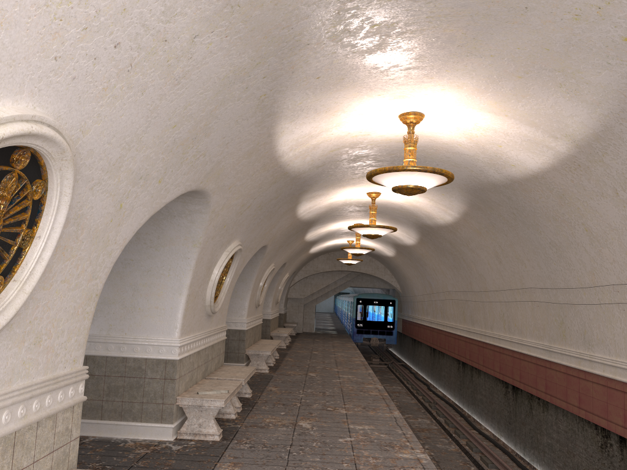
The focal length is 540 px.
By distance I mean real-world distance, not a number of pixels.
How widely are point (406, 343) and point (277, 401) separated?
16541 millimetres

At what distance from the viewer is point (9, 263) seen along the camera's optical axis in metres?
3.03

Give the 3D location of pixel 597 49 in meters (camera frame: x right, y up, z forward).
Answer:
(2.17, 1.42, 4.15)

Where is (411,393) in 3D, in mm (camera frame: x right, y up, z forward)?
(3128, -5090, 17394)

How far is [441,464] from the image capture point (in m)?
10.1

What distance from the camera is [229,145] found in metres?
5.11

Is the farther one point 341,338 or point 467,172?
point 341,338

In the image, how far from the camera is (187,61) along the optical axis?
3.36 m

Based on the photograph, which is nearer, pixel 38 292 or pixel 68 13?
pixel 68 13

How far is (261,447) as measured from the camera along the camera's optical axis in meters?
6.56

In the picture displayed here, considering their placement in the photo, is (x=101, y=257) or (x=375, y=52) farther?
(x=375, y=52)

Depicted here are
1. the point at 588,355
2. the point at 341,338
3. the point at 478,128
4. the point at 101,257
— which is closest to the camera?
the point at 101,257

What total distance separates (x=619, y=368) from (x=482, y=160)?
10.4ft

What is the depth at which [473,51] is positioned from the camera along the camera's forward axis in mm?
4662

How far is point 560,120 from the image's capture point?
541cm

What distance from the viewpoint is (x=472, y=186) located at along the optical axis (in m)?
8.64

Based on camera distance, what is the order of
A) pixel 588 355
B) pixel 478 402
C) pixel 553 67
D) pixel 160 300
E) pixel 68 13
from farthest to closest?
1. pixel 478 402
2. pixel 588 355
3. pixel 160 300
4. pixel 553 67
5. pixel 68 13

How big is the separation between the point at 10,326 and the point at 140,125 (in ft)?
4.68

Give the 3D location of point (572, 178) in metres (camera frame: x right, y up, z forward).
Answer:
(3.00, 0.65, 6.27)

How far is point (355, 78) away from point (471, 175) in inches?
148

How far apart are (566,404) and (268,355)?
6.64 metres

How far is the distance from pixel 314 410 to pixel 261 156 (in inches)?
184

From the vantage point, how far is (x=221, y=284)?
8.78 meters
